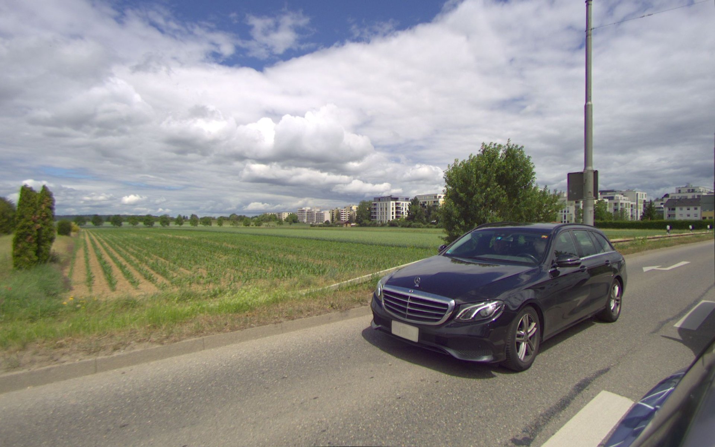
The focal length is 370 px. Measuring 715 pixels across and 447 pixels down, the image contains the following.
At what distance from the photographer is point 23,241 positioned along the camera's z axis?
54.8ft

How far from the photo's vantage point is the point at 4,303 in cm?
907

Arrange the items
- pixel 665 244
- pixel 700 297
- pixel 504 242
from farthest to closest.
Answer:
pixel 665 244
pixel 700 297
pixel 504 242

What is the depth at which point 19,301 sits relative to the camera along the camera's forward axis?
9550mm

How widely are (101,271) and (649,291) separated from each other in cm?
2353

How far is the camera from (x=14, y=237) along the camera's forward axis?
54.7ft

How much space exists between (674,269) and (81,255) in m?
36.4

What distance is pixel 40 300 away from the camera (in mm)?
9725

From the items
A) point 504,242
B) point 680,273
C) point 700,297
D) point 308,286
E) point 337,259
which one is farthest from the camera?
point 337,259

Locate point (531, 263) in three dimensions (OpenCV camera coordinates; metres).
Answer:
(2.63, 0.63, 5.43)

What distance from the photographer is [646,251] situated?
16417mm

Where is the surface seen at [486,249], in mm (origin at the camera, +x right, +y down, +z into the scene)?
(2148, 463, 5919)

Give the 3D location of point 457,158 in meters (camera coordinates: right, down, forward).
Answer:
(3.38, -1.89, 11.90)

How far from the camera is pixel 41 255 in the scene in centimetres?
1763

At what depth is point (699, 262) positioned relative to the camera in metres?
13.3

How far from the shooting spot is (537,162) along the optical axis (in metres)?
11.3

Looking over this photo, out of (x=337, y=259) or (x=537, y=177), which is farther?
(x=337, y=259)

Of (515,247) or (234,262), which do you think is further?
(234,262)

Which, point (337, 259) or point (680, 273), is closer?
point (680, 273)

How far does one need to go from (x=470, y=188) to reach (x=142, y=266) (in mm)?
19787

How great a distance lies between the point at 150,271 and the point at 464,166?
17.3m

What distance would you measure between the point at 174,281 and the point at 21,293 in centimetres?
503

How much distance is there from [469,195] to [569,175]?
9.50m
